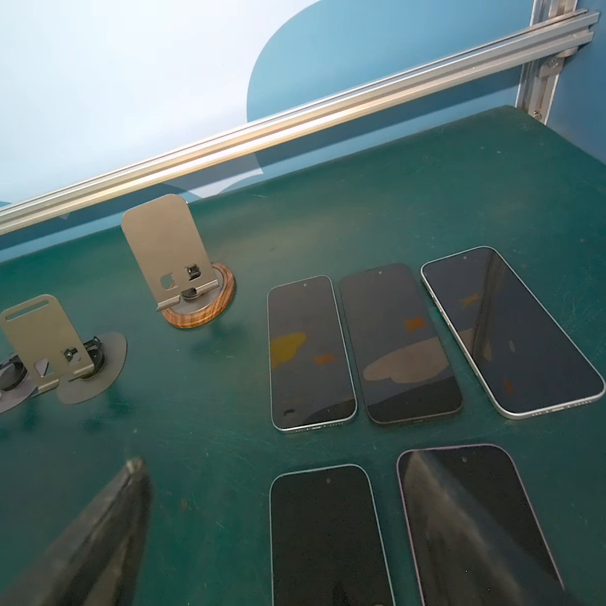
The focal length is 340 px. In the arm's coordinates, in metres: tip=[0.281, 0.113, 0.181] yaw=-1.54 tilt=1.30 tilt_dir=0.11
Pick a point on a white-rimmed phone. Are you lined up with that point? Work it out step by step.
White-rimmed phone: at (325, 536)
Going straight down, the gripper lands at: (348, 575)
Offset right in the image ≈ -0.011 m
Offset up in the image ≈ 0.018 m
Image right, in the arm's axes = (cos(yaw), sin(yaw)) = (cos(-1.54), sin(-1.54)) = (0.031, -1.000)
Image up, in the arm's axes = (-sin(yaw), cos(yaw)) = (1.000, 0.031)
Move = offset right · image right + offset up · image up = -0.011 · (0.031, -1.000) + 0.018 · (1.000, 0.031) = (0.018, 0.012) m
Goal = tip + move = (0.281, 0.113) + (0.018, 0.012) = (0.299, 0.125) m
Distance to move = √(0.018² + 0.012²) = 0.022 m
Lined up (within 0.02 m)? 0.022 ≥ 0.02, so no
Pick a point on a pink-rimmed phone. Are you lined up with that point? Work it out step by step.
Pink-rimmed phone: at (477, 524)
Going straight down, the gripper lands at: (348, 575)
Offset right in the image ≈ 0.045 m
Offset up in the image ≈ -0.017 m, after correcting for the viewing angle (in raw pixels, the point is above the landing spot)
Image right, in the arm's axes = (cos(yaw), sin(yaw)) = (cos(-1.54), sin(-1.54)) = (0.031, -1.000)
Image up, in the arm's axes = (-sin(yaw), cos(yaw)) = (1.000, 0.031)
Move = offset right · image right + offset up · image up = 0.045 · (0.031, -1.000) + (-0.017) · (1.000, 0.031) = (-0.016, -0.046) m
Goal = tip + move = (0.281, 0.113) + (-0.016, -0.046) = (0.265, 0.067) m
Distance to move = √((-0.016)² + (-0.046)²) = 0.049 m
Lined up (within 0.02 m)? 0.049 ≥ 0.02, so no
